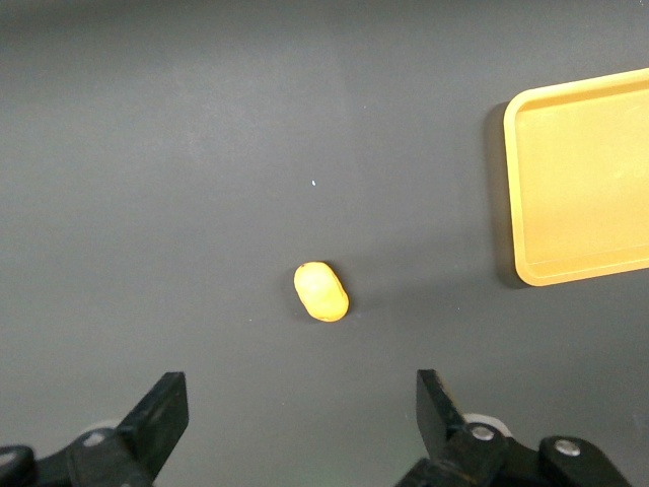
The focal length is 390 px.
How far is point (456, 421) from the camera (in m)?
0.115
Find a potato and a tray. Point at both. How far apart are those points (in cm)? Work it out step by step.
Potato: at (321, 290), depth ~ 52.1 cm
Tray: at (583, 183), depth ~ 53.6 cm
Offset across the image ~ 38.8 cm
Depth offset = 53.6 - 52.1 = 1.5 cm
Distance = sqrt(offset across the image**2 + depth offset**2) = sqrt(38.8**2 + 1.5**2) = 38.8 cm
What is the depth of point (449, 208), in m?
0.545
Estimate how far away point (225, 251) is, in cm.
55.4
